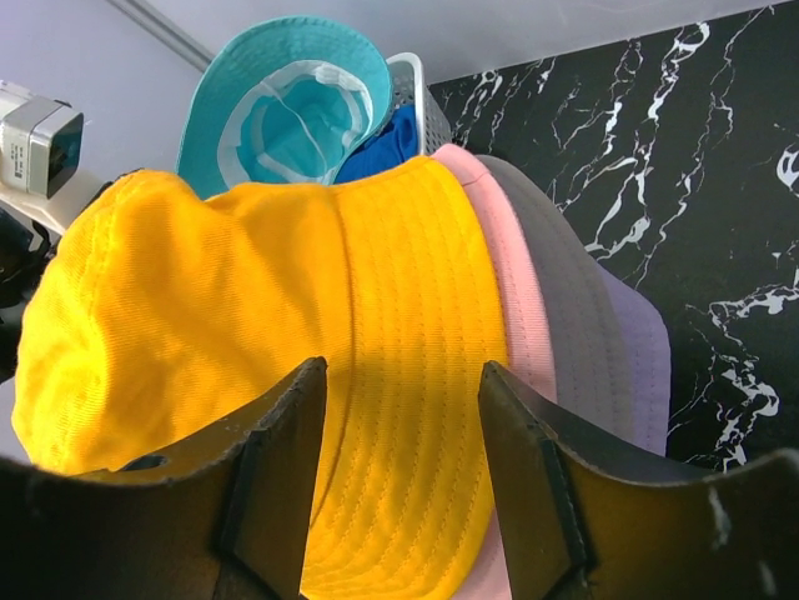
Q1. Is the tool tip left of the orange-yellow hat at (176, 305)?
1) No
2) Yes
A1. 1

Q2. Tell me the distance from the viewpoint to the orange-yellow hat at (176, 305).
1) 15 cm
2) 28 cm
A2. 1

